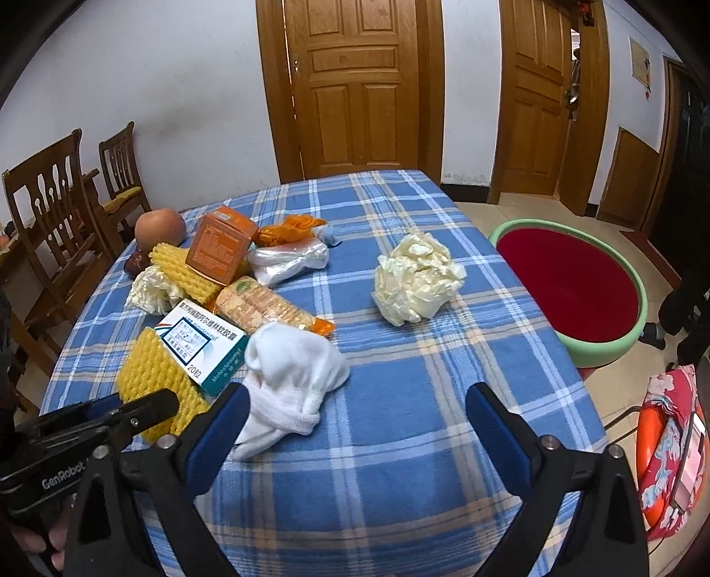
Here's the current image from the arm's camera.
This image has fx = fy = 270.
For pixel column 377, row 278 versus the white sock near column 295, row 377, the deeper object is pixel column 377, row 278.
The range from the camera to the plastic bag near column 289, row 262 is 231 millimetres.
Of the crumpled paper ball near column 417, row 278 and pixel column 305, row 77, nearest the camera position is the crumpled paper ball near column 417, row 278.
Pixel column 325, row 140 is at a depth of 1536 millimetres.
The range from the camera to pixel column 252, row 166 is 1414 millimetres.
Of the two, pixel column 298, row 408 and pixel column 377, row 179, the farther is pixel column 377, row 179.
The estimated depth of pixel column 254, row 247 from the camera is 235 millimetres.
